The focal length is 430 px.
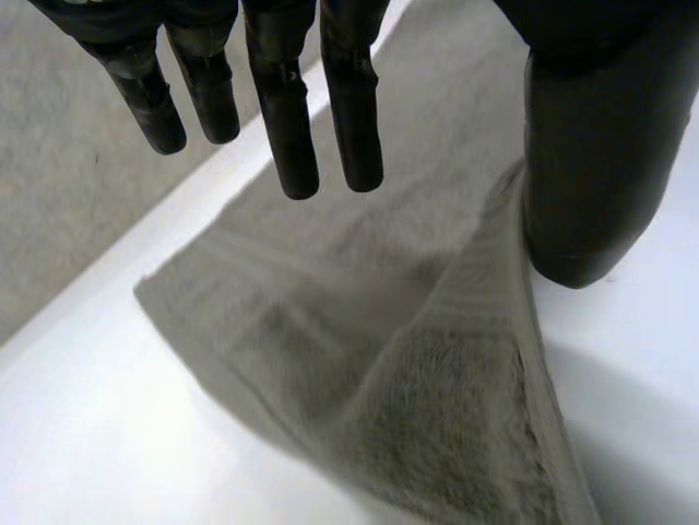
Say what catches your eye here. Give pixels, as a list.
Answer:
- towel (437, 406)

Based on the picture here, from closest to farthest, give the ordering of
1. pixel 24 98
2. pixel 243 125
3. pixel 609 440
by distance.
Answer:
pixel 609 440
pixel 24 98
pixel 243 125

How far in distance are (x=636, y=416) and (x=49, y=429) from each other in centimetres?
38.2

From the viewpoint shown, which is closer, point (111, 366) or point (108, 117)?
point (111, 366)

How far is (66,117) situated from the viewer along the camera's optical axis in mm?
561

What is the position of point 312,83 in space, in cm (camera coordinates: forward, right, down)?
(63.0, -5.6, -26.9)

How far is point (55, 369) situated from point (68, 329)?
0.221 feet

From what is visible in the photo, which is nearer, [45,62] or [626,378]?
[626,378]

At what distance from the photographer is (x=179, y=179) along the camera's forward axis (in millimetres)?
656

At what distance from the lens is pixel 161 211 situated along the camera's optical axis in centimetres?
60.4

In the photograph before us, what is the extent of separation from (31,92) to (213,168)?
23.5 cm

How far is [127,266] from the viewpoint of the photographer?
502 mm

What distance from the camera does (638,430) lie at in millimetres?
153

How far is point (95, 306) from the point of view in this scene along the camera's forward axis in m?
0.461

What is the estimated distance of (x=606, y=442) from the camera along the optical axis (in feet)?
0.505

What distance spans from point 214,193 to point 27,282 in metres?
0.315

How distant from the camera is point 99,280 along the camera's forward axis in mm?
528

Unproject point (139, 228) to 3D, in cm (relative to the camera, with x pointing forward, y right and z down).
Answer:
(61.3, -30.4, -5.5)
